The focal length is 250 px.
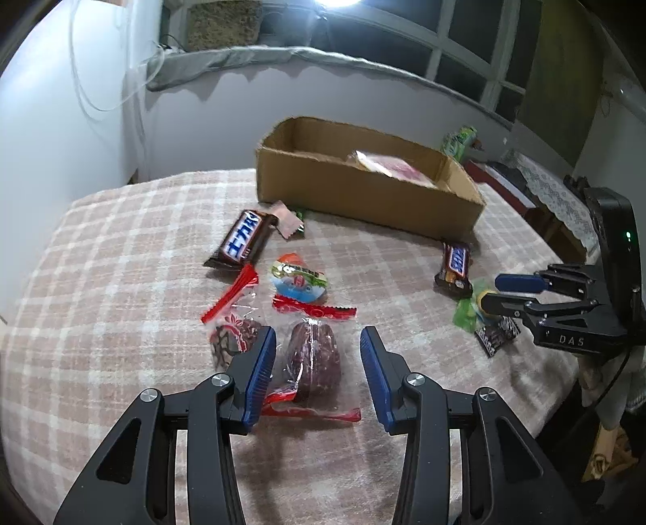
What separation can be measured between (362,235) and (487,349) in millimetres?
164

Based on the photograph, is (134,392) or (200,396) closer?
(200,396)

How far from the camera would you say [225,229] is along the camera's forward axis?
0.23 m

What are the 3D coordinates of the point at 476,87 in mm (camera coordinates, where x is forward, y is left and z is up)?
(1323, -1303, 1493)

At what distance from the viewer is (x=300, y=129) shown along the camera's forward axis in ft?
1.12

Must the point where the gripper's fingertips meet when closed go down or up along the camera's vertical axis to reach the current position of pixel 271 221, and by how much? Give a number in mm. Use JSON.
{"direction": "up", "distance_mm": 79}

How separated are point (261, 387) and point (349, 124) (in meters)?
0.37

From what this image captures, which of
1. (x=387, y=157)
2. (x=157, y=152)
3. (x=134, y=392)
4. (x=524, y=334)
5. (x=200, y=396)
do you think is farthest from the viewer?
(x=157, y=152)

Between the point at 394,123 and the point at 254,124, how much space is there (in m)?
0.47

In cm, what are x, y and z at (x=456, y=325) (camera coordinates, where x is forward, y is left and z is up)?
(18.5, -11.8, -4.8)

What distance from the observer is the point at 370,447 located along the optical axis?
11.6 cm

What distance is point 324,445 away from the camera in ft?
0.38

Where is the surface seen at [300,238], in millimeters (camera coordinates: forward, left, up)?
(233, 17, 28)

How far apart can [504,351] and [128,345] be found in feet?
1.00

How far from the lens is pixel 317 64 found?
20.62 inches

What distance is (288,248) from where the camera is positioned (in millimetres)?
221

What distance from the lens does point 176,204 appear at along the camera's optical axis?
244 mm

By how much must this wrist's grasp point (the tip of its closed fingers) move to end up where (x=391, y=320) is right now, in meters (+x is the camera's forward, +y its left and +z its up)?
(0.052, -0.056, -0.005)

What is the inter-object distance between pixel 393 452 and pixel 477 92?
2.38 metres

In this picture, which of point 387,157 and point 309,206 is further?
point 387,157

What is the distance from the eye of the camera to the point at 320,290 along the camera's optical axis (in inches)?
7.11

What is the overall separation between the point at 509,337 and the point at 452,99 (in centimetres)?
93.3

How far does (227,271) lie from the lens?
0.631 ft

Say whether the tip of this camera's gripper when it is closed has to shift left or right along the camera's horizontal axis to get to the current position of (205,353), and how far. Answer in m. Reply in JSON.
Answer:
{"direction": "left", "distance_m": 0.073}

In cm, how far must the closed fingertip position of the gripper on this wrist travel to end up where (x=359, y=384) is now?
4.9

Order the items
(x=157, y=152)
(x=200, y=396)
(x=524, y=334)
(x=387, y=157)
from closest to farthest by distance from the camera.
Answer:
(x=200, y=396) < (x=524, y=334) < (x=387, y=157) < (x=157, y=152)
